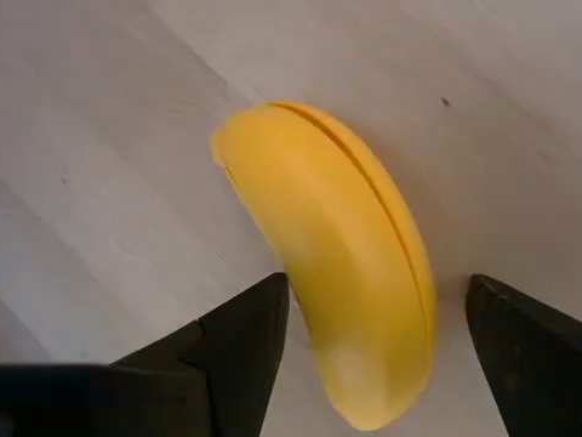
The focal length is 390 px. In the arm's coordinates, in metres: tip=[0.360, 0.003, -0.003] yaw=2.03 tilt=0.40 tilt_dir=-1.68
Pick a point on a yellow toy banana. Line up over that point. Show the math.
Yellow toy banana: pixel (342, 243)
Going straight down, the gripper lands at: (381, 290)
Offset right in the image ≈ -0.002 m
Offset up in the image ≈ 0.019 m
Image right, in the arm's axes = (cos(yaw), sin(yaw)) = (cos(2.03), sin(2.03)) = (-0.443, 0.896)
Image up, in the arm's axes = (-sin(yaw), cos(yaw)) = (-0.896, -0.443)
Move = offset right × image right + offset up × image up = -0.002 × (-0.443, 0.896) + 0.019 × (-0.896, -0.443) = (-0.016, -0.010) m
Goal = tip + move = (0.360, 0.003) + (-0.016, -0.010) = (0.344, -0.007) m
Length of the move = √((-0.016)² + (-0.010)²) = 0.019 m
Lined up before moving (within 0.02 m)? 0.019 < 0.02, so yes
